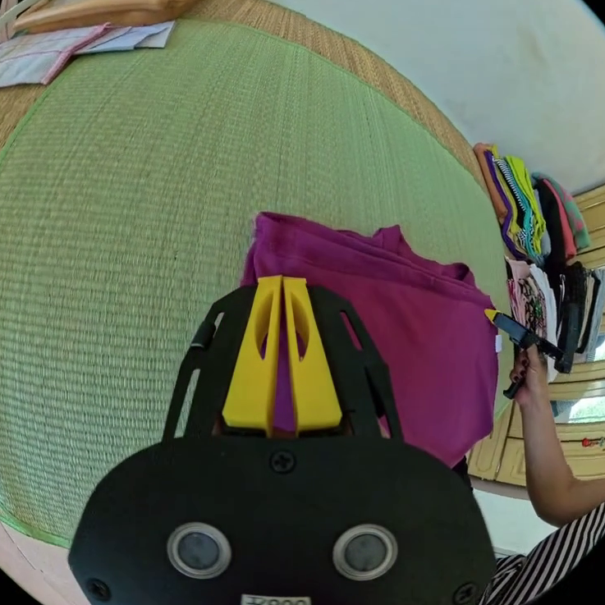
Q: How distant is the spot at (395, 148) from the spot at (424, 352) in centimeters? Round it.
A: 41
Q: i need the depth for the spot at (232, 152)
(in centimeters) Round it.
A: 23
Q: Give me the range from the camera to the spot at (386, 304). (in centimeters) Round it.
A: 30
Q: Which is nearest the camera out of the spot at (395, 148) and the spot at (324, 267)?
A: spot at (324, 267)
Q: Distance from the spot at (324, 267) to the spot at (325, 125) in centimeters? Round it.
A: 26
